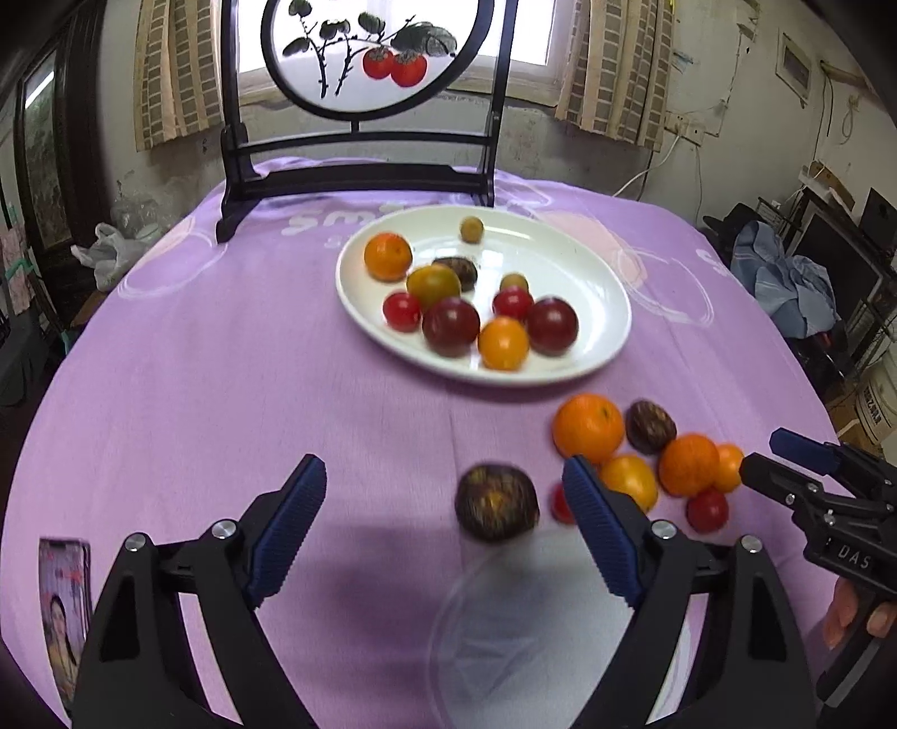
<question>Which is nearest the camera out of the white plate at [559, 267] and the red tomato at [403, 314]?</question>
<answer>the red tomato</answer>
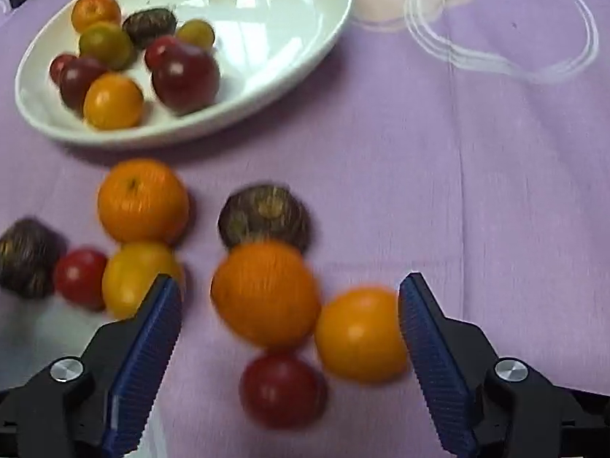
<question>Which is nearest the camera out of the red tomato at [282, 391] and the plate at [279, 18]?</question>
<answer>the red tomato</answer>
